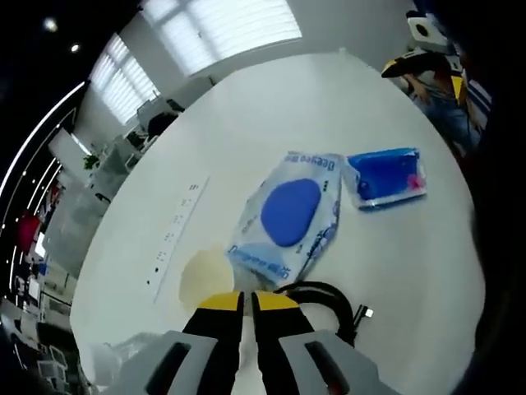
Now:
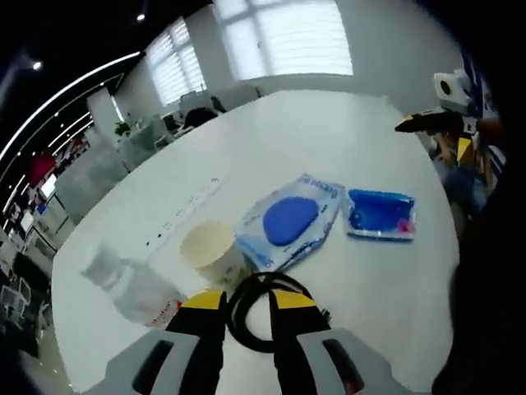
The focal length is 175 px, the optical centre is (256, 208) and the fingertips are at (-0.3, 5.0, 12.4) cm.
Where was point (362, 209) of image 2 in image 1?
[368, 175]
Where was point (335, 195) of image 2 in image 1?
[332, 167]
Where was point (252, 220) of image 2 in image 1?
[249, 224]
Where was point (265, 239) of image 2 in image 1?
[271, 243]
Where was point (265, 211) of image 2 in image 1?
[261, 208]
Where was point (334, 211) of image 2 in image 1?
[337, 187]
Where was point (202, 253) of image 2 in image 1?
[204, 288]
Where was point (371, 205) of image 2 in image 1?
[376, 168]
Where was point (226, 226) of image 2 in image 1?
[219, 248]
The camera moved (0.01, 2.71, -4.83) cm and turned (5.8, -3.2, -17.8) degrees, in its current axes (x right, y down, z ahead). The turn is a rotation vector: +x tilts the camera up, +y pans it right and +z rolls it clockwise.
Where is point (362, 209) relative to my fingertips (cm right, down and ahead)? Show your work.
In image 1: (368, 175)
Lens distortion: too large to triangulate
Depth ≈ 25.1 cm
Right of the camera ≈ 17.8 cm
Down from the camera ≈ 0.1 cm
From the fingertips = (right, down, depth) − fingertips = (17.8, 0.1, 25.1) − (-0.3, 5.0, 12.4) = (18.1, -4.9, 12.7) cm
Between the fingers? no
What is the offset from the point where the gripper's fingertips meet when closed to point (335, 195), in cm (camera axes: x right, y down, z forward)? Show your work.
In image 1: (332, 167)
Lens distortion: small
Corrected for the turn = (332, 167) rotated by (-5.8, 3.2, 17.8) degrees = (349, 211)
Parallax in y = 211 − 195 = 16 px
Pixels from centre = 211 − 208 = 3 px
Depth = (focal length × move down − pixels from centre × move ahead) ÷ parallax = (175 × 2.71 − 3 × (-4.83)) ÷ 16 = (474.25 − (-14.49)) ÷ 16 = 488.74 ÷ 16 = 30.5 cm
Right of the camera ≈ 15.1 cm
Down from the camera ≈ -2.5 cm
From the fingertips = (right, down, depth) − fingertips = (15.1, -2.5, 30.5) − (-0.3, 5.0, 12.4) = (15.4, -7.5, 18.1) cm
Between the fingers? no
